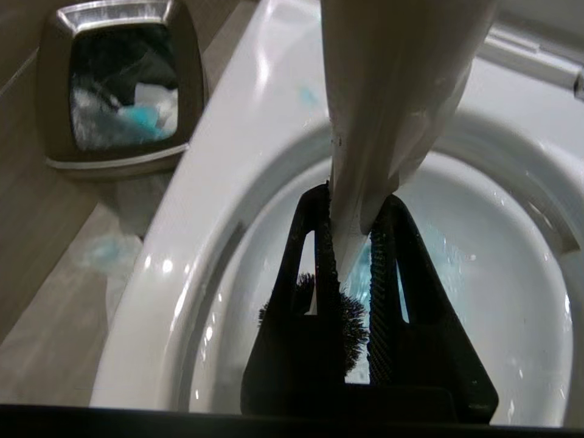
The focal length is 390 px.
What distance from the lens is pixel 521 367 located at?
0.321 meters

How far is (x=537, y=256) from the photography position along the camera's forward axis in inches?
12.84

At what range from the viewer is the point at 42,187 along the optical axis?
588 millimetres

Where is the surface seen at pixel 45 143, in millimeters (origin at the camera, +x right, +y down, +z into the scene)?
(-257, -79, 419)

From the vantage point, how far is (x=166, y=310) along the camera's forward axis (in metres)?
0.248

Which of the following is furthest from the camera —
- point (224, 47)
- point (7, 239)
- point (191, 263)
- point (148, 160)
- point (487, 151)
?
point (224, 47)

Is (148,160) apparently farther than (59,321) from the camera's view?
No

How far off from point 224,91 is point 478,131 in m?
0.202

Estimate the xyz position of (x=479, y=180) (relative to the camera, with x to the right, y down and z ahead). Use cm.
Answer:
(16.8, -3.5, 34.2)

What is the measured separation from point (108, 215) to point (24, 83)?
0.276 m

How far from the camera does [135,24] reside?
48.9 cm

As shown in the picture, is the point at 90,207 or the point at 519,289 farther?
the point at 90,207

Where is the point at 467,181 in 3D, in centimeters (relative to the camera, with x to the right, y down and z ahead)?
(16.0, -3.4, 34.7)

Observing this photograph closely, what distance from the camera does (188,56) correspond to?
464 mm

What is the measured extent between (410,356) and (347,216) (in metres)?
0.045

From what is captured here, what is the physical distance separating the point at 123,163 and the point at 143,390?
0.842 feet

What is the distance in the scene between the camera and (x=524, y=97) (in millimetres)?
294

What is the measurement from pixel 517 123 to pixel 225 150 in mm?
221

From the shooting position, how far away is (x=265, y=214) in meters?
0.340

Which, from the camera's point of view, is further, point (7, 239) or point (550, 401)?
point (7, 239)

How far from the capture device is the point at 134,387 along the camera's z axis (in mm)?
233

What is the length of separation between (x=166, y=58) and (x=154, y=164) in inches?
7.87

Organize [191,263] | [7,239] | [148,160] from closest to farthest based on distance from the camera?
[191,263] < [148,160] < [7,239]
